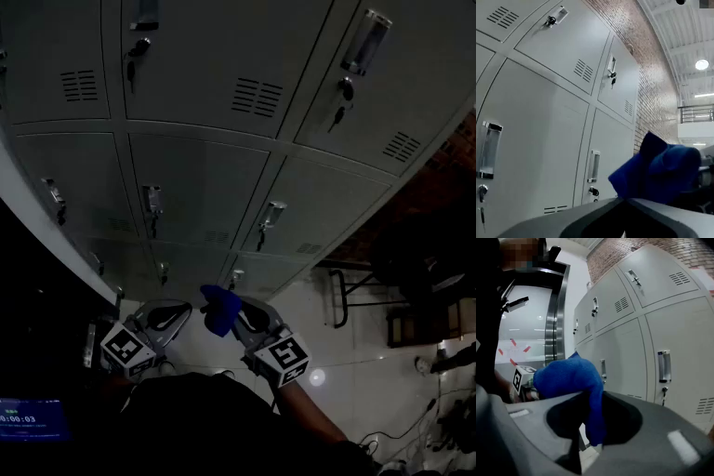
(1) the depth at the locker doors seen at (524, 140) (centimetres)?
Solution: 24.9 cm
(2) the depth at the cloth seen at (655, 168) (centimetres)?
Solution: 11.2 cm
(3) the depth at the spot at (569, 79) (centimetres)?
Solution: 36.0 cm
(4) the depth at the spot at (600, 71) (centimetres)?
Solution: 46.4 cm
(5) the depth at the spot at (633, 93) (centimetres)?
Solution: 63.2 cm
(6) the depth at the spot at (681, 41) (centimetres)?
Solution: 315.6 cm
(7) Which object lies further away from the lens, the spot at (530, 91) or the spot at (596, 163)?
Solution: the spot at (596, 163)
